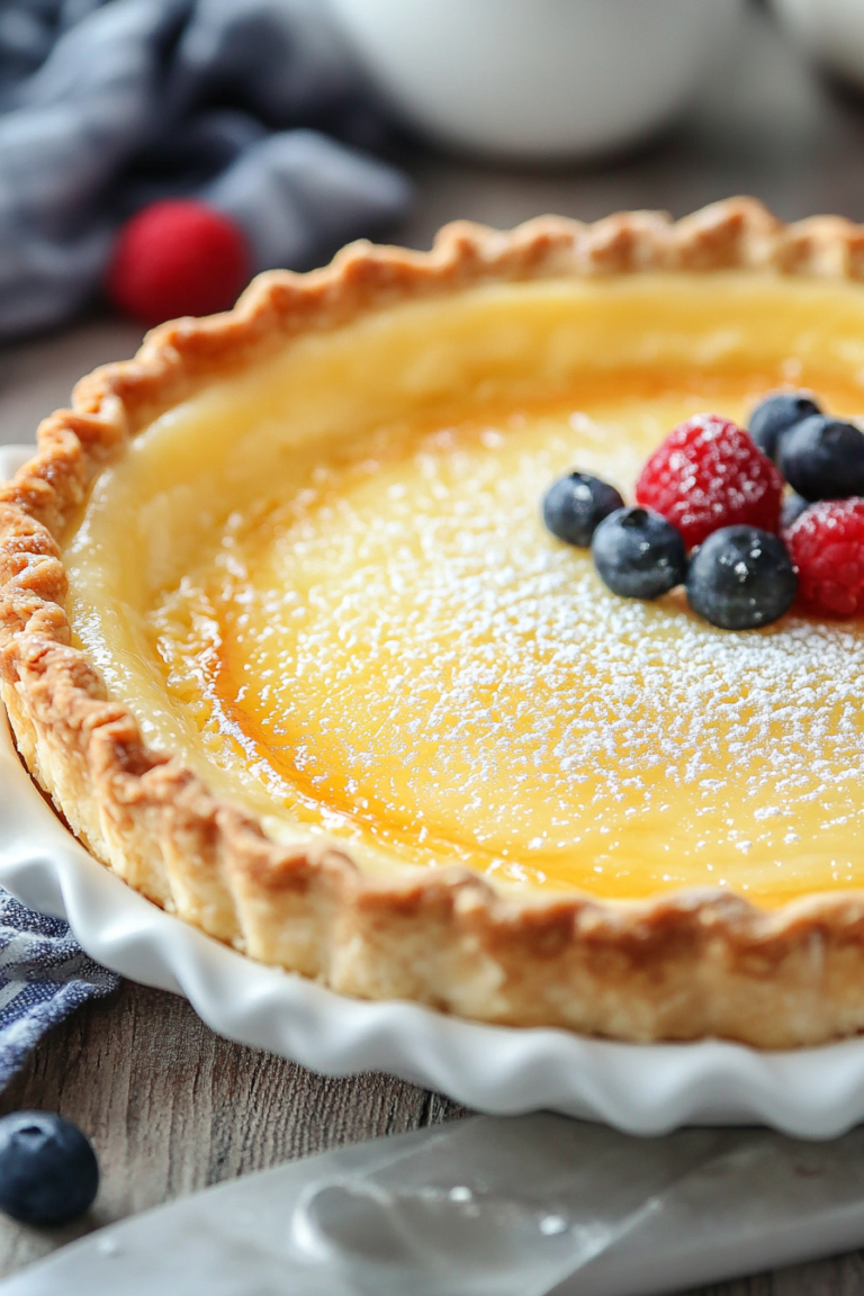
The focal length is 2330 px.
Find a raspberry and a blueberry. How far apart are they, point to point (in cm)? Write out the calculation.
Raspberry: at (710, 479), depth ≈ 33.3 cm
Blueberry: at (741, 578), depth ≈ 32.2 cm
Difference in the image plane ≈ 1.5 cm
Depth difference = 33.3 - 32.2 = 1.1 cm
Distance = √(difference in the image plane² + depth difference²) = √(1.5² + 1.1²) = 1.9 cm
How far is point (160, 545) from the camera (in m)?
0.345
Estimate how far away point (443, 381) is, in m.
0.386
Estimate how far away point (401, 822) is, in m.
0.298
